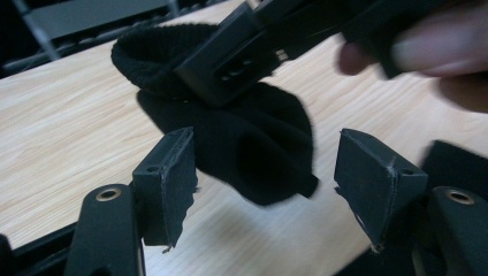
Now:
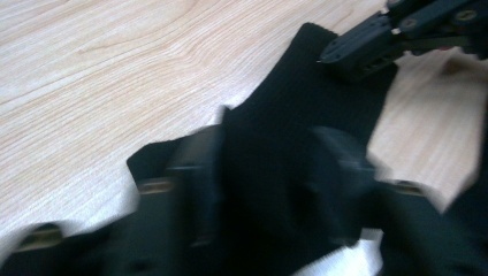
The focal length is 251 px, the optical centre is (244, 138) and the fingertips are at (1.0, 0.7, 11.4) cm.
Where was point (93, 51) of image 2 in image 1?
[133, 138]
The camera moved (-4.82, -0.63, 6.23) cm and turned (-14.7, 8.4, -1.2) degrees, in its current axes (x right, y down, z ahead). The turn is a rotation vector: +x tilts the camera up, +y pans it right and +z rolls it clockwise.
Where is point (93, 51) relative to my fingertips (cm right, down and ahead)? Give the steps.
Match in image 1: (133, 138)
Lens distortion: small, but the shift is too small to rely on once the turn is undone
Depth ≈ 16.6 cm
Right of the camera = (x - centre x) · depth / focal length = (93 - 244) · 16.6 / 251 = -10.0 cm
Down from the camera = (y - centre y) · depth / focal length = (51 - 138) · 16.6 / 251 = -5.8 cm
From the fingertips = (right, down, depth) - fingertips = (-10.0, -5.8, 16.6) - (1.0, 0.7, 11.4) = (-11.0, -6.5, 5.2) cm
Between the fingers? no
